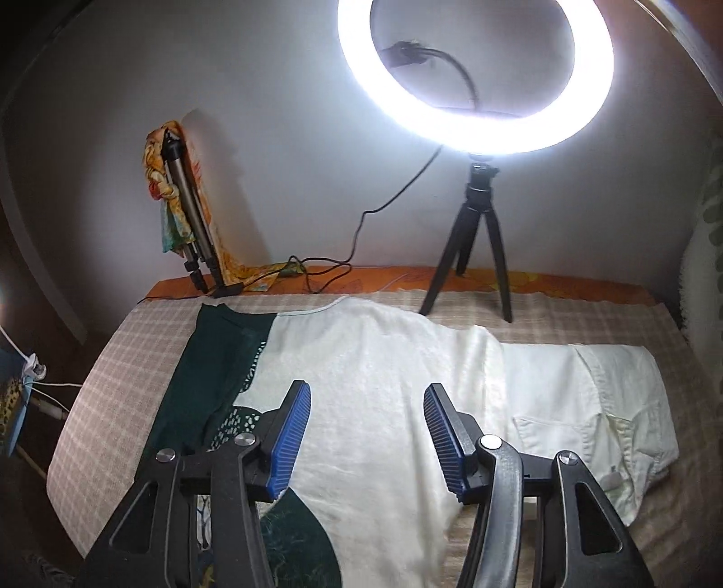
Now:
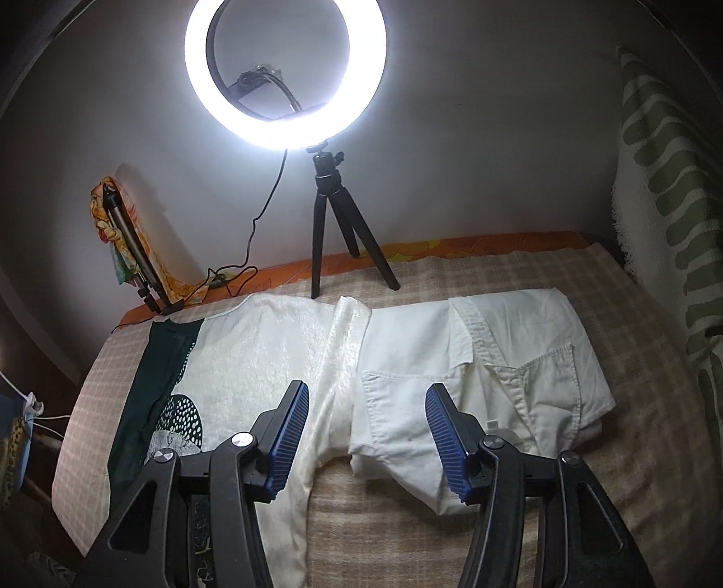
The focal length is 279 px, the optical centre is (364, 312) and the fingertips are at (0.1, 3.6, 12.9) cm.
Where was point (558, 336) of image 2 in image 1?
[650, 393]
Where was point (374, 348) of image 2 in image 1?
[519, 390]
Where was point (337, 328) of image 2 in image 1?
[473, 361]
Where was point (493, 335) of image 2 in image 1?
[610, 388]
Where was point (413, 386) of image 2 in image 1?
[558, 434]
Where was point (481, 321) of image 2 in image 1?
[603, 373]
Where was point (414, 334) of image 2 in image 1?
[551, 378]
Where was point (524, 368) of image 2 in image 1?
[633, 420]
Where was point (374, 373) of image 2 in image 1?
[526, 418]
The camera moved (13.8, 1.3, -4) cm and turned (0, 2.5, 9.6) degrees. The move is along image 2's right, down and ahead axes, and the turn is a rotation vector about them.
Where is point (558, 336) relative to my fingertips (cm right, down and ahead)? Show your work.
In image 1: (650, 393)
Lens distortion: too large to triangulate
Depth by eye ≈ 23.4 cm
Right of the camera ≈ 19.8 cm
Down from the camera ≈ 2.5 cm
From the fingertips = (right, down, depth) - fingertips = (19.8, 2.5, 23.4) - (0.1, 3.6, 12.9) = (19.7, -1.1, 10.5) cm
Would closing now pinch that exact spot? no
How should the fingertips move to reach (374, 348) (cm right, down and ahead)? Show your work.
In image 1: (519, 390)
Lens distortion: too large to triangulate
Depth by eye ≈ 27.8 cm
Right of the camera = (x - centre x) * depth / focal length = (374 - 364) * 27.8 / 279 = 1.0 cm
Down from the camera = (y - centre y) * depth / focal length = (348 - 312) * 27.8 / 279 = 3.6 cm
From the fingertips = (right, down, depth) - fingertips = (1.0, 3.6, 27.8) - (0.1, 3.6, 12.9) = (0.9, 0.0, 14.9) cm
Would closing now pinch that exact spot? no
